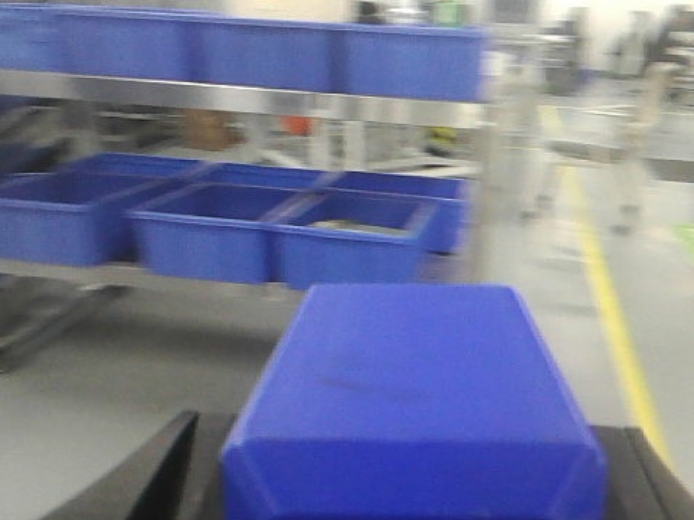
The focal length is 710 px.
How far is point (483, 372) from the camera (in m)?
0.10
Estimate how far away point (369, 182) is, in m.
2.39
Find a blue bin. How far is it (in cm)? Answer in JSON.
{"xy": [206, 231], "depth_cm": 188.8}
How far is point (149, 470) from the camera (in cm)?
9.0
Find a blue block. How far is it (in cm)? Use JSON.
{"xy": [413, 461], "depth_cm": 7.9}
